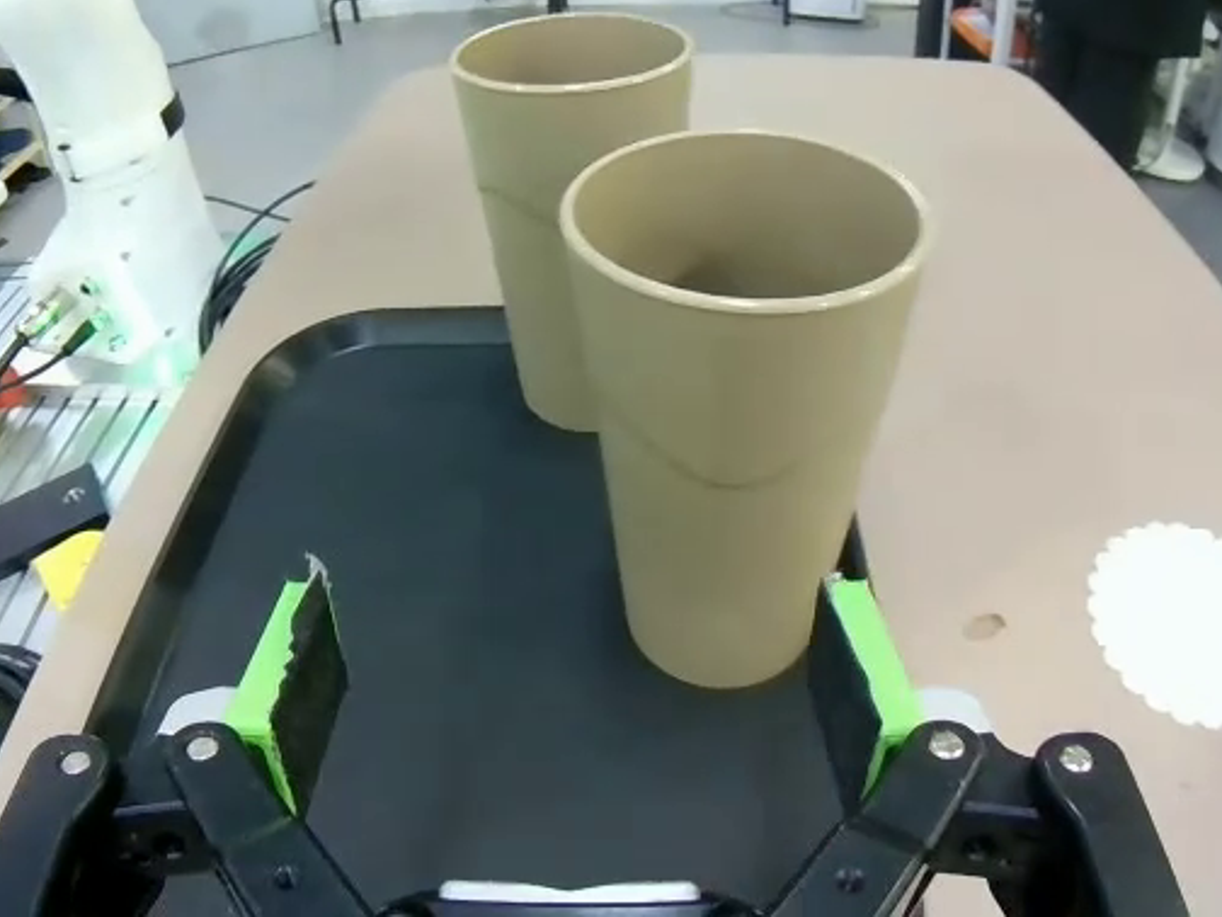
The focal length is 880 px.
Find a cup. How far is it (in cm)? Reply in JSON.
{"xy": [745, 263], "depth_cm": 24.7}
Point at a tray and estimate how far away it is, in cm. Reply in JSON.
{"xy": [515, 745], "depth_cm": 25.9}
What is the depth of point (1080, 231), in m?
0.478
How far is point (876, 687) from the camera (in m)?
0.105
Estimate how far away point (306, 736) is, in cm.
11.7
